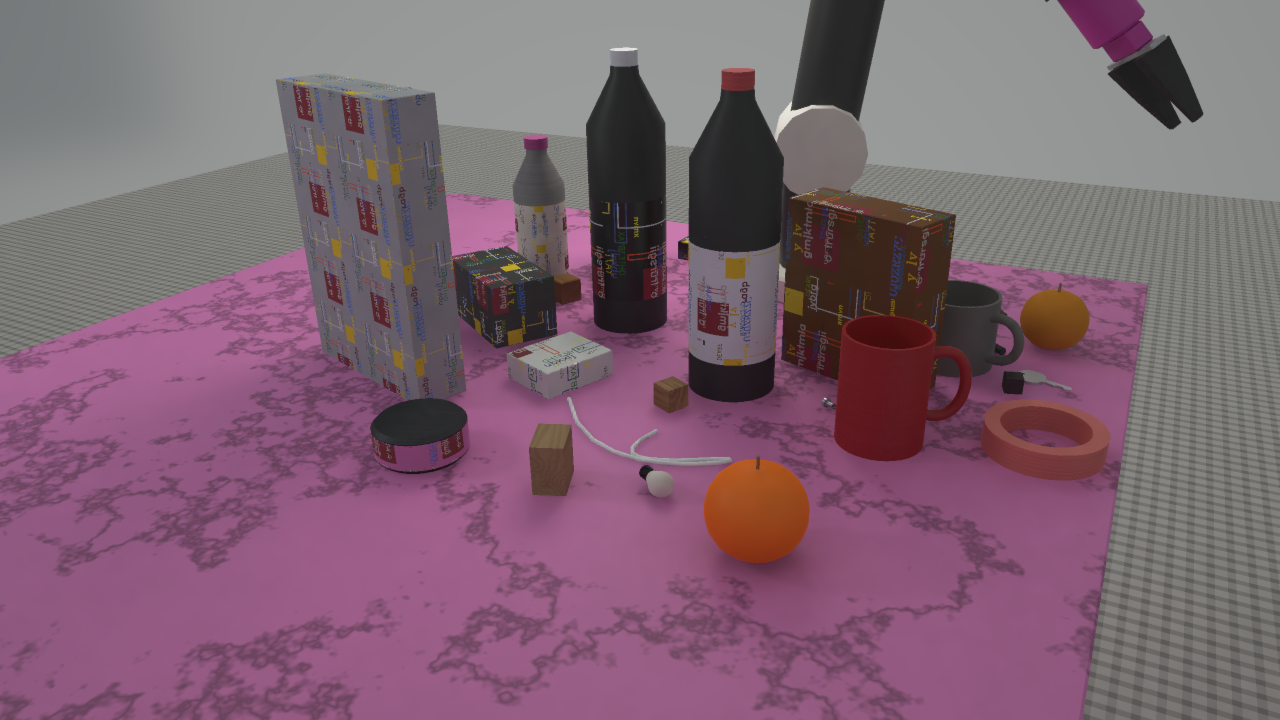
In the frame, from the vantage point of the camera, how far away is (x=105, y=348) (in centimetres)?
108.6

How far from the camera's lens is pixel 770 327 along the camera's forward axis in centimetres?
91.8

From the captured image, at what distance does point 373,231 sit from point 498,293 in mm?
184

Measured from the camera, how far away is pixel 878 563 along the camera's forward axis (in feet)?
2.274

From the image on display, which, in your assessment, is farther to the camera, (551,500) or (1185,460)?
(1185,460)

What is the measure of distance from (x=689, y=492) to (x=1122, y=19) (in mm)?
733

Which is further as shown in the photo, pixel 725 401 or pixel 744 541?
pixel 725 401

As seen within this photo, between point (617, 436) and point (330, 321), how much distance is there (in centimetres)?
36.6

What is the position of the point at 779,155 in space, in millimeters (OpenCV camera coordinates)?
(127, -186, 859)

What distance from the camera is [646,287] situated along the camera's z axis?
1.078 metres

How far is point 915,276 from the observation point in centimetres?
86.6

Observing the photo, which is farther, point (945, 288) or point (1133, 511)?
point (1133, 511)

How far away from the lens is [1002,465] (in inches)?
32.04

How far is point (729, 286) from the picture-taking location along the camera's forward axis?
0.883 m

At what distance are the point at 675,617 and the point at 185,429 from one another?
539 millimetres

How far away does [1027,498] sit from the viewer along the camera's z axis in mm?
768

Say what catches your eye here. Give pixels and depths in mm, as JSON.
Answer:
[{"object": "cube", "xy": [567, 288], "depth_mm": 1180}, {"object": "can", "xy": [420, 435], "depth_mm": 811}]

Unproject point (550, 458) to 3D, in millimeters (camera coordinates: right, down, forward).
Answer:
(-73, 80, 770)
